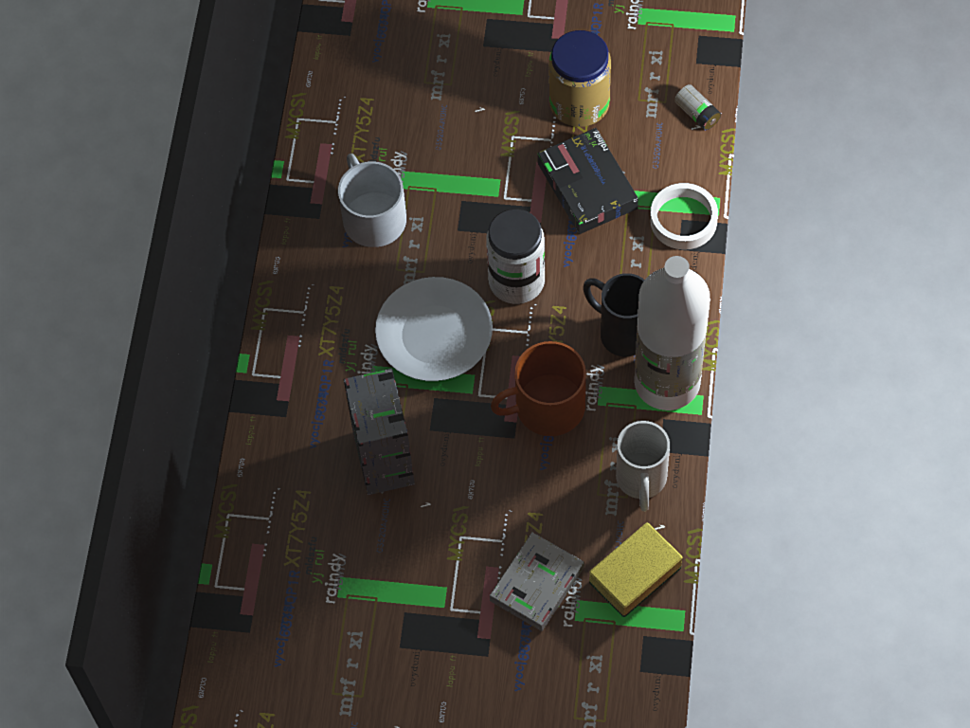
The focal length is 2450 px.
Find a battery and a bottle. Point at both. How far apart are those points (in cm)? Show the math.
Battery: at (697, 107), depth ≈ 340.8 cm
Bottle: at (671, 336), depth ≈ 304.5 cm
Gap across the image ≈ 32.8 cm
Depth gap = 340.8 - 304.5 = 36.3 cm
Distance = sqrt(gap across the image^2 + depth gap^2) = sqrt(32.8^2 + 36.3^2) = 48.9 cm
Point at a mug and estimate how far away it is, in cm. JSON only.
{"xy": [617, 311], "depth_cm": 328.7}
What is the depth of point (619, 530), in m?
3.16
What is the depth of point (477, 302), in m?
3.29
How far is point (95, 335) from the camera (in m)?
4.11
